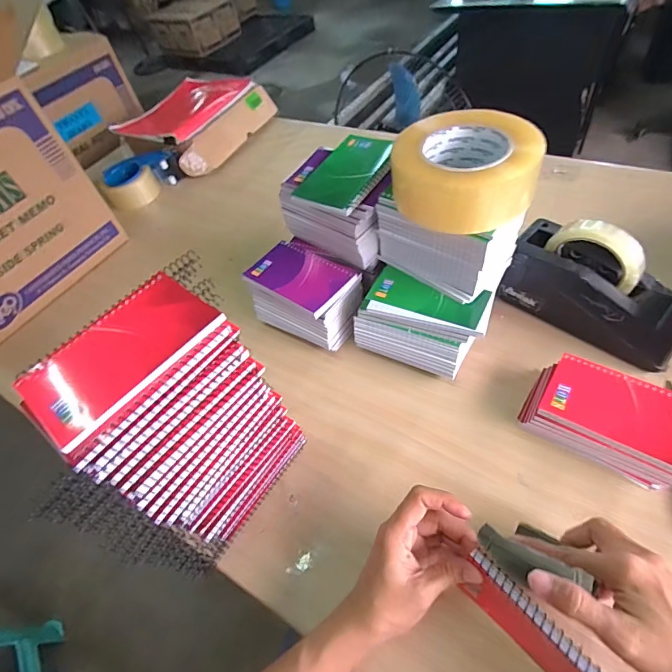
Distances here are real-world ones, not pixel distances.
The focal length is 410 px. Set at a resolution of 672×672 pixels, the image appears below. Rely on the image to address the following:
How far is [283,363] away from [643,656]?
0.422 m

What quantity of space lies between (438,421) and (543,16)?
2046mm

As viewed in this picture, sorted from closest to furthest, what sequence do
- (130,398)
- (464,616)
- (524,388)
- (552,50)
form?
(130,398) < (464,616) < (524,388) < (552,50)

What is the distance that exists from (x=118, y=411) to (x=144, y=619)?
4.742 feet

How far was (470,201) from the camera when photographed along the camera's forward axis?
0.369m

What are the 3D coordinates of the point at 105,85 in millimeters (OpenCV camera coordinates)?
(-687, -744, 1220)

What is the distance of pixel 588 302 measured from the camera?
0.472m

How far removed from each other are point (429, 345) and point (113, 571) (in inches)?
57.92

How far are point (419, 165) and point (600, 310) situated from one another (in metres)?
0.273

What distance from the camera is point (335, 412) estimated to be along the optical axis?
0.501 metres

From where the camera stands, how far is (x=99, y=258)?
79.0 cm

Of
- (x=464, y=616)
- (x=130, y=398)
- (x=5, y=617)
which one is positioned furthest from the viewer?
(x=5, y=617)

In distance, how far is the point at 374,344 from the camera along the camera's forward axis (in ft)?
1.671

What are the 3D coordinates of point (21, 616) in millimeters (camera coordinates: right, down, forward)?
(-1090, 974, 1422)

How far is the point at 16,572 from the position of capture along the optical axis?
4.786 feet

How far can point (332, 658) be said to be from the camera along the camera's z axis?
31.2 centimetres

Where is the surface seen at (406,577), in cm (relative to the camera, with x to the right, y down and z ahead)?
(5.5, 18.8, 31.8)

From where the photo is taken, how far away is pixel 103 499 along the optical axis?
271 mm

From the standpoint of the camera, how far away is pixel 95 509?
0.269 m

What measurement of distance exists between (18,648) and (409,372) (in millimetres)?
1390

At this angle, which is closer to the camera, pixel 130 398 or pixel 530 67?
pixel 130 398

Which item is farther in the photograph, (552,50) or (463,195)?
(552,50)

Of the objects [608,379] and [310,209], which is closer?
[608,379]
